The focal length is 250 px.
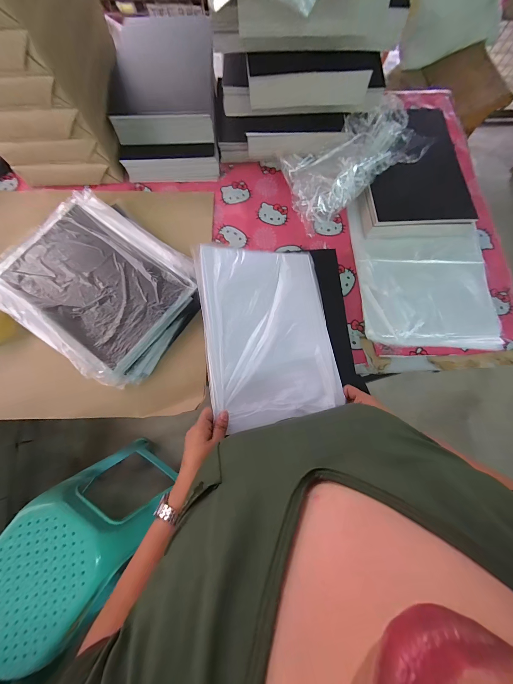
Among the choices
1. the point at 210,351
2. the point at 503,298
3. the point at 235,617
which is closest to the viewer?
the point at 235,617

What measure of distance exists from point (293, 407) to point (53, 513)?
66.2 cm

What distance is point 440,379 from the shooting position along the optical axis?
50.39 inches

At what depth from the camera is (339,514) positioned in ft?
0.681

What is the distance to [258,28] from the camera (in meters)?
0.446

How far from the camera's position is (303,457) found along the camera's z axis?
27.6 cm

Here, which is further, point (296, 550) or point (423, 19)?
point (423, 19)

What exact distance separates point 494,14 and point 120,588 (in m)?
2.272

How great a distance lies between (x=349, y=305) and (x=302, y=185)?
0.332 metres

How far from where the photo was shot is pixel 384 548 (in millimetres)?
176

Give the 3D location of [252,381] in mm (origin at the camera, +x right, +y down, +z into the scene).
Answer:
(-7, 72, 462)

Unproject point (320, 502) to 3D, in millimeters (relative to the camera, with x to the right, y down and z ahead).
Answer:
(55, 139, 221)

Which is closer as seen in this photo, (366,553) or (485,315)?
(366,553)

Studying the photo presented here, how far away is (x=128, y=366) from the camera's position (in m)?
0.559

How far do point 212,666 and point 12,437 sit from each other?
4.512 ft

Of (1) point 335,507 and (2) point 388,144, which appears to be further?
(2) point 388,144

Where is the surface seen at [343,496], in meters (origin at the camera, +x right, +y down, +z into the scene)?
(0.075, 0.134, 0.221)

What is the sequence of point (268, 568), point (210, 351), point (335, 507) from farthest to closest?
point (210, 351) > point (335, 507) > point (268, 568)

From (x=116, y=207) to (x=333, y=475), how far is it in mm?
773

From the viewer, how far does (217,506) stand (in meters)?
0.238

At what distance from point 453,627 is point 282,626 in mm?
130

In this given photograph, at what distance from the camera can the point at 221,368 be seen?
1.461ft

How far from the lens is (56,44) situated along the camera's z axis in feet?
1.602
